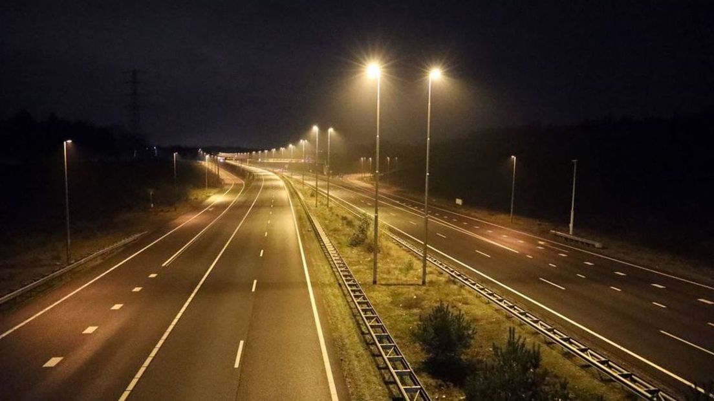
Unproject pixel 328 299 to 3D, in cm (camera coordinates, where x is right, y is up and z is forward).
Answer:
(-125, -428, 2272)

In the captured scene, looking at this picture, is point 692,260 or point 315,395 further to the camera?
point 692,260

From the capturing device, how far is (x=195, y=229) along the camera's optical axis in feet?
152

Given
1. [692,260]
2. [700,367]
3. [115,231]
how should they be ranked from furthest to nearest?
[115,231] > [692,260] > [700,367]

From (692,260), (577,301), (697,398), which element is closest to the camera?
(697,398)

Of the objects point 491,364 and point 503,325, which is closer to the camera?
point 491,364

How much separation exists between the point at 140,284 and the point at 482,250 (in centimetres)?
2360

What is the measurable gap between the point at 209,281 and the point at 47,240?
1092 inches

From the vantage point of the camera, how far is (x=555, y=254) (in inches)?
1481

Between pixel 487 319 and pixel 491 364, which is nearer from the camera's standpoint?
pixel 491 364

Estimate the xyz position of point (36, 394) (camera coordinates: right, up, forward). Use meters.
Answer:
(-7.91, -4.78, 12.93)

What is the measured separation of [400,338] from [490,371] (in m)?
6.25

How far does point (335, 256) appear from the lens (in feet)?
102

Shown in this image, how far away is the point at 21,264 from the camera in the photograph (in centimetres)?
3186

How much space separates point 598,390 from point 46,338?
1697 centimetres

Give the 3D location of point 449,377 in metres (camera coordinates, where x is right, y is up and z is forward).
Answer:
(2.66, -5.06, 15.00)

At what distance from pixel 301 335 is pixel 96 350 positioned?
6.37 metres

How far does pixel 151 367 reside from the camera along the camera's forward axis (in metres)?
14.7

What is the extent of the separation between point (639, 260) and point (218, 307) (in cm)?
2887

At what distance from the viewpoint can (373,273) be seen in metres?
26.3

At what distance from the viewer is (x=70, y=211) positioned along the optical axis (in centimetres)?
6888

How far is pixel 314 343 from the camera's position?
1697cm

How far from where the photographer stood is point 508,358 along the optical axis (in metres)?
12.7
